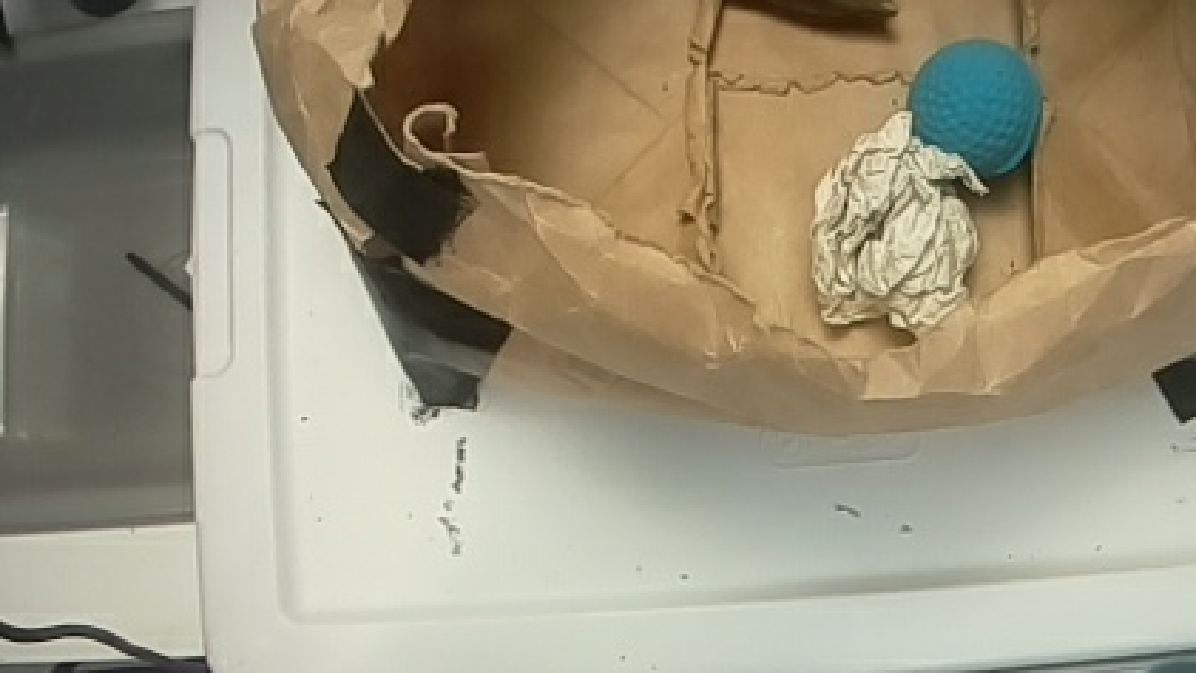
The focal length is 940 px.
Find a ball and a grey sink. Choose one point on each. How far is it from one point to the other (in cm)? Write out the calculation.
Ball: at (975, 109), depth: about 26.1 cm
Grey sink: at (21, 282), depth: about 31.7 cm
Difference across the image: about 32.3 cm
Depth difference = 31.7 - 26.1 = 5.6 cm
Straight-line distance = sqrt(difference across the image^2 + depth difference^2) = sqrt(32.3^2 + 5.6^2) = 32.8 cm
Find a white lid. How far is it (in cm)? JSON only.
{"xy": [802, 540], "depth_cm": 28.4}
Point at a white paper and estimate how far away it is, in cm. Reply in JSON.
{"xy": [890, 222], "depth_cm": 26.3}
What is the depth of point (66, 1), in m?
0.32
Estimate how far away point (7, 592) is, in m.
0.29
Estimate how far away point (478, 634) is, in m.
0.28
